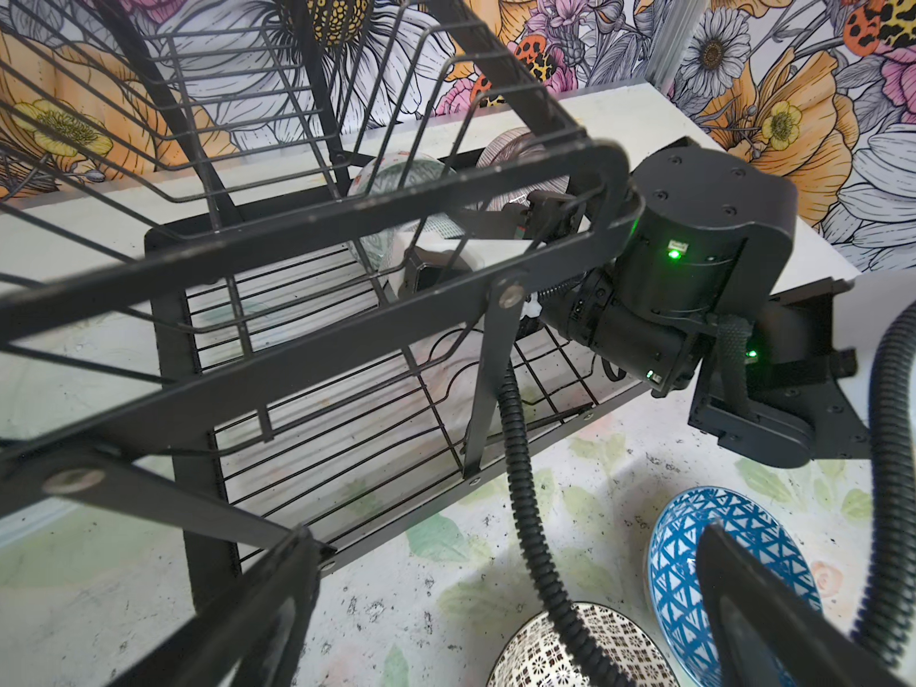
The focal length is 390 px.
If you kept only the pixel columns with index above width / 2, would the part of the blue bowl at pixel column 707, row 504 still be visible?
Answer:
Yes.
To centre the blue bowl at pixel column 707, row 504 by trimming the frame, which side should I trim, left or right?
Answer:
Left.
